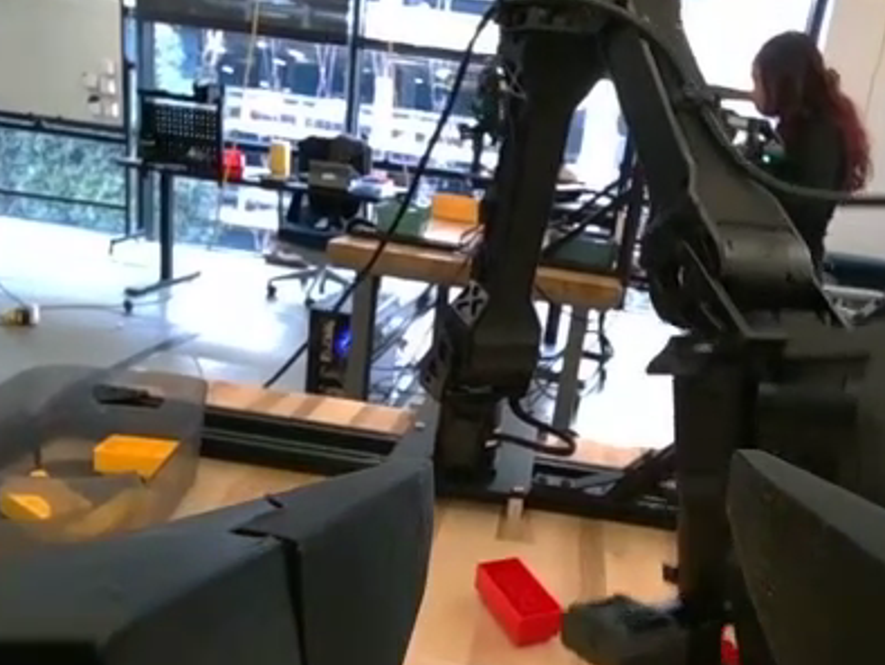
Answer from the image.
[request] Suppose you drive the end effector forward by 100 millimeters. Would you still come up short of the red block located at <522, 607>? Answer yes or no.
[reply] Yes
